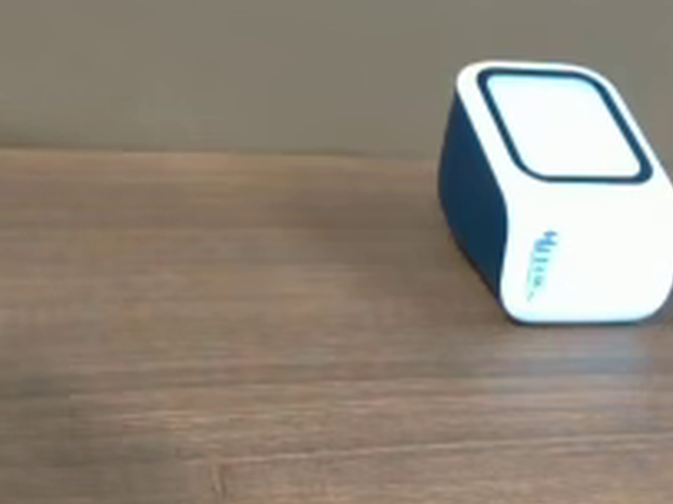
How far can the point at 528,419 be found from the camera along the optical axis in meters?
0.441

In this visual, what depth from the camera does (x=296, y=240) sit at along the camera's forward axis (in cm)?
54.5

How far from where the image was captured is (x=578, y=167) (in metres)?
0.508

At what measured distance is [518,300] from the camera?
500 millimetres

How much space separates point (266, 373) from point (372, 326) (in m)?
0.065

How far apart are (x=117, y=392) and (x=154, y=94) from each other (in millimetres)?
251

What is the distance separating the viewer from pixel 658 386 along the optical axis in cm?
47.6

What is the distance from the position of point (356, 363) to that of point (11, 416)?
0.475 ft

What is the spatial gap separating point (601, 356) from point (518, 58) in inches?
9.15

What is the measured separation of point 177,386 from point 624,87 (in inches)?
15.33

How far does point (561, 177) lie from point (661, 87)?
0.226 meters

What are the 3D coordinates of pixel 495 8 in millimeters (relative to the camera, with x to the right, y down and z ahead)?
(91, -141, 638)

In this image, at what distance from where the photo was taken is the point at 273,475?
0.384 meters

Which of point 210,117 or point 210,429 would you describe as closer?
point 210,429

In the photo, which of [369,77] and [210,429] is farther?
[369,77]

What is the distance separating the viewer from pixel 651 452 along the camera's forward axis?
1.422 ft

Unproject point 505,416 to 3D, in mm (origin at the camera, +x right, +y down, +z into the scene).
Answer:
(67, 66, 441)

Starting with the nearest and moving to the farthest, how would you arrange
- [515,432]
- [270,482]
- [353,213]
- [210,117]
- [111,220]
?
1. [270,482]
2. [515,432]
3. [111,220]
4. [353,213]
5. [210,117]

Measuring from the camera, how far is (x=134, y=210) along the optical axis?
0.547 meters

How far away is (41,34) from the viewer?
1.908 ft

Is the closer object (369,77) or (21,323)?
(21,323)

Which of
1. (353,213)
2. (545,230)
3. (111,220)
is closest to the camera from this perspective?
(545,230)

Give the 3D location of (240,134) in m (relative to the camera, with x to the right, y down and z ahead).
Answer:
(-0.058, -0.070, 0.641)
